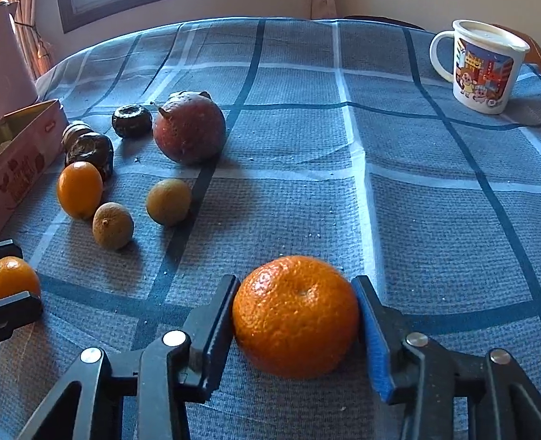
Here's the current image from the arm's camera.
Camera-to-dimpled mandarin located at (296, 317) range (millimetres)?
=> I'd say 86 mm.
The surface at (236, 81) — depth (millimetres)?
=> About 305 mm from the camera.
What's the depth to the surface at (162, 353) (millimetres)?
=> About 72 mm.
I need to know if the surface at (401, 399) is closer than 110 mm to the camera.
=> yep
